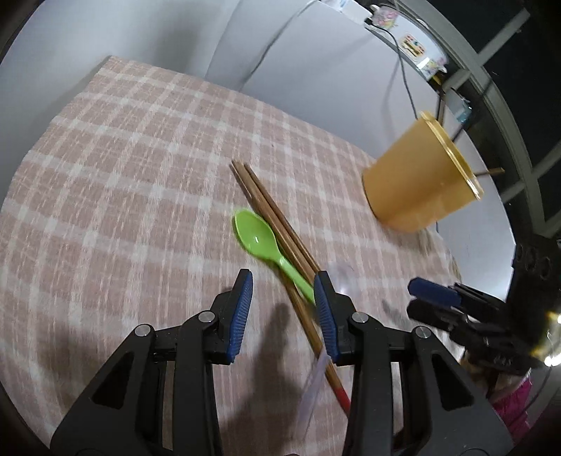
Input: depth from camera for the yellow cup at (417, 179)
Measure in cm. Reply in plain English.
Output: Seen from the camera, the yellow cup at (417, 179) lies at a depth of 21.0 cm.
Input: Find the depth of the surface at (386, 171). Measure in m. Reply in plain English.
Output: In camera coordinates, the surface at (386, 171) has a depth of 0.253 m.
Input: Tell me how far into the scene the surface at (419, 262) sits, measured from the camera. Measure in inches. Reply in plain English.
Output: From where the picture was taken, the surface at (419, 262) is about 11.1 in away.
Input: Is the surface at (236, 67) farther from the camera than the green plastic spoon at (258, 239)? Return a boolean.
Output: True
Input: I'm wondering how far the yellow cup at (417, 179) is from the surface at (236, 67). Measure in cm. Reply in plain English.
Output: Measured point to point, the surface at (236, 67) and the yellow cup at (417, 179) are 43.6 cm apart.
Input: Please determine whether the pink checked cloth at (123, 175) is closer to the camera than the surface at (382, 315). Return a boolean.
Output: True
